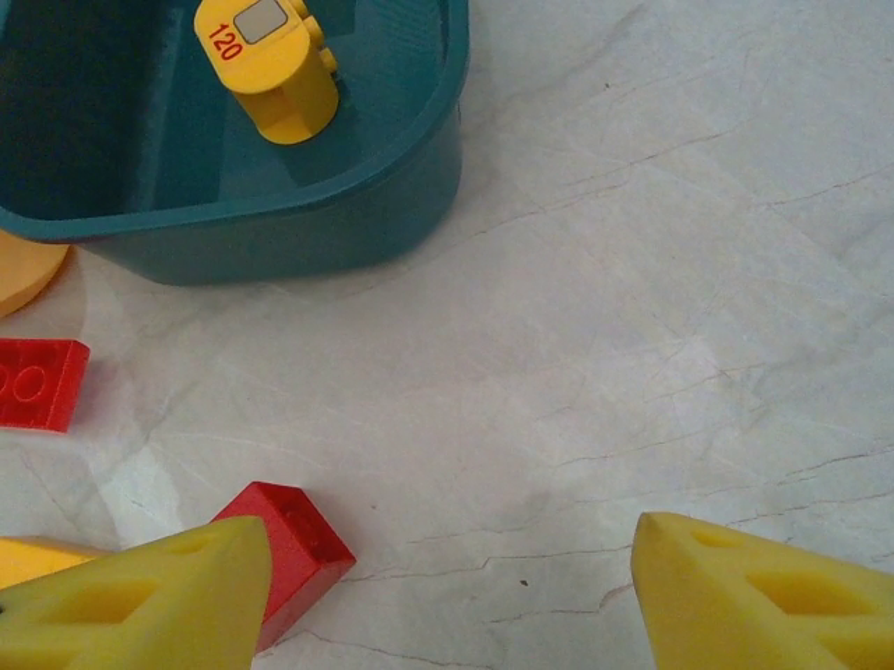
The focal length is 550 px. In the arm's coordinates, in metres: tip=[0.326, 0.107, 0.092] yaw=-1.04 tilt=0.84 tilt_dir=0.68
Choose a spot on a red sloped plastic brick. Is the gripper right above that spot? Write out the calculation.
Red sloped plastic brick: at (42, 370)
Where the gripper would land: (493, 546)
Gap right in the image ≈ -0.154 m
Gap up in the image ≈ 0.058 m
Image right, in the arm's axes = (cos(yaw), sin(yaw)) = (cos(-1.04), sin(-1.04)) = (0.506, -0.862)
Image up, in the arm's axes = (-sin(yaw), cos(yaw)) = (0.862, 0.506)
Move = gap right × image right + gap up × image up = -0.154 × (0.506, -0.862) + 0.058 × (0.862, 0.506) = (-0.028, 0.162) m
Goal = tip + move = (0.326, 0.107) + (-0.028, 0.162) = (0.298, 0.269) m
Length of the move = √((-0.028)² + 0.162²) = 0.164 m
Lined up (within 0.02 m)? 0.164 ≥ 0.02, so no
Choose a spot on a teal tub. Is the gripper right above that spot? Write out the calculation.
Teal tub: at (134, 161)
Where the gripper would land: (493, 546)
Gap right in the image ≈ -0.146 m
Gap up in the image ≈ 0.154 m
Image right, in the arm's axes = (cos(yaw), sin(yaw)) = (cos(-1.04), sin(-1.04)) = (0.506, -0.862)
Image up, in the arm's axes = (-sin(yaw), cos(yaw)) = (0.862, 0.506)
Move = gap right × image right + gap up × image up = -0.146 × (0.506, -0.862) + 0.154 × (0.862, 0.506) = (0.059, 0.204) m
Goal = tip + move = (0.326, 0.107) + (0.059, 0.204) = (0.385, 0.311) m
Length of the move = √(0.059² + 0.204²) = 0.212 m
Lined up (within 0.02 m)? 0.212 ≥ 0.02, so no
